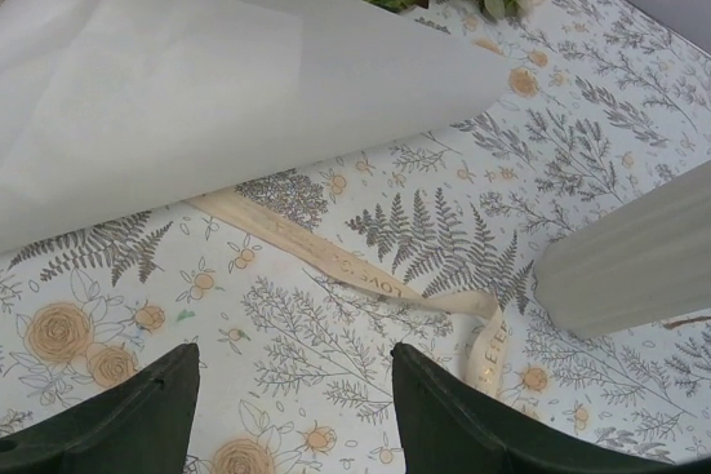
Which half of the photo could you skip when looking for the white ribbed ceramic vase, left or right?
left

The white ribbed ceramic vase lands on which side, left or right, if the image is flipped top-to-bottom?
right

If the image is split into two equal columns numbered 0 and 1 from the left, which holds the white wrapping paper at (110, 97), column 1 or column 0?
column 0

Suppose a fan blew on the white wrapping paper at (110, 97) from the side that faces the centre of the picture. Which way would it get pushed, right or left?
left

